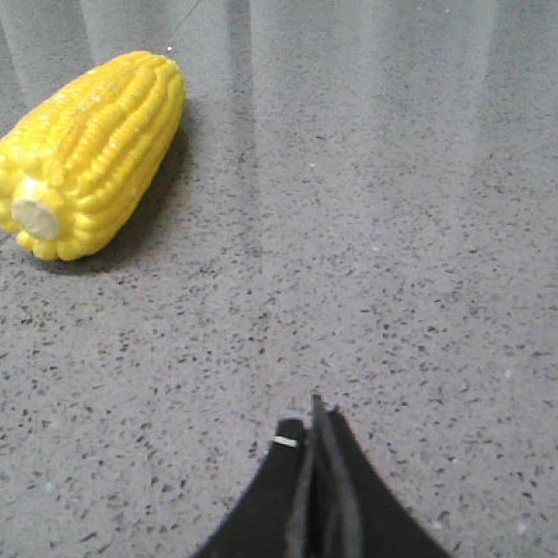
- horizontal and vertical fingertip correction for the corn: Left: 8.0 cm / up: 3.9 cm.
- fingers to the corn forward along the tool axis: 12.9 cm.
